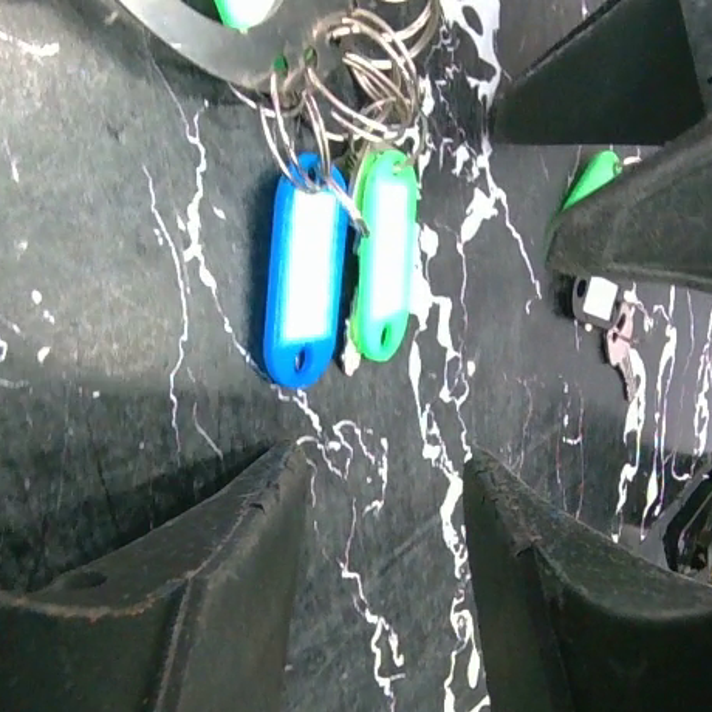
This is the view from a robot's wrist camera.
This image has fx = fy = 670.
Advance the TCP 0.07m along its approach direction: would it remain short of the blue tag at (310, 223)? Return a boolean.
false

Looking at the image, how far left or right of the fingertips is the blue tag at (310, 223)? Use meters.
left: 0.014m

